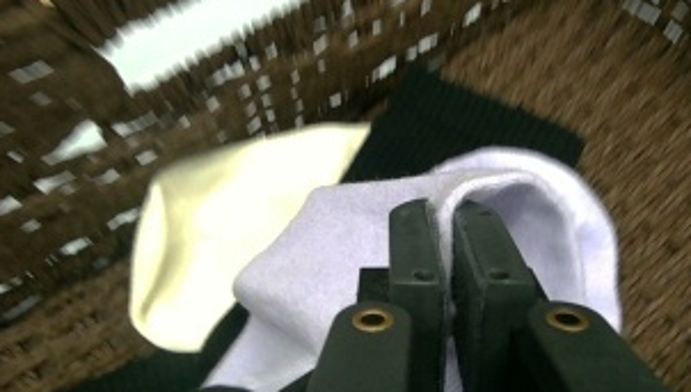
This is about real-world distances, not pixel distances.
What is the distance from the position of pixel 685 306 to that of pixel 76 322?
0.228 meters

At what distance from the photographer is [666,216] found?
0.192 m

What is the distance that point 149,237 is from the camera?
175 millimetres

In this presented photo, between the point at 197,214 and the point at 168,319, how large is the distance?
3.8cm

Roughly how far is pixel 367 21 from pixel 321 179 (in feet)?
0.202

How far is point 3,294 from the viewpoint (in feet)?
0.607

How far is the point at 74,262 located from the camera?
19.4 centimetres

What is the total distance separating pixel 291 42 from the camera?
17.5 cm

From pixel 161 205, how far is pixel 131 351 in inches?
2.12

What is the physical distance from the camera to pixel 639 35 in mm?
231

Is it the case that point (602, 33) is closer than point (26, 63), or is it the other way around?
point (26, 63)

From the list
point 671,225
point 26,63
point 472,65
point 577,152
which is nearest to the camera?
point 26,63

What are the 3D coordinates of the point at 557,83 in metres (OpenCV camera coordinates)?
(0.098, -0.052, 0.224)

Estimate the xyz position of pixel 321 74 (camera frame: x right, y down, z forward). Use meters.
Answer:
(-0.009, -0.046, 0.193)

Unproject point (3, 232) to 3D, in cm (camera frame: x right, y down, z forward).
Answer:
(-10.7, 1.2, 16.3)

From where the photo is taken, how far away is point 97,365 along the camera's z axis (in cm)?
17.9

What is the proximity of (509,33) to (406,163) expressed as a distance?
0.111 meters

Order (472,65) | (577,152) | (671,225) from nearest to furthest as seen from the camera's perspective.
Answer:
(577,152), (671,225), (472,65)

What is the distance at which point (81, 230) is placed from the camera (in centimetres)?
18.2

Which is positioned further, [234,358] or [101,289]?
[101,289]

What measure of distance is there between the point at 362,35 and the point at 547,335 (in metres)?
0.150

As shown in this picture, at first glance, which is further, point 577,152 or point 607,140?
point 607,140

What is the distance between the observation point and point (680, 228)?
0.622 ft
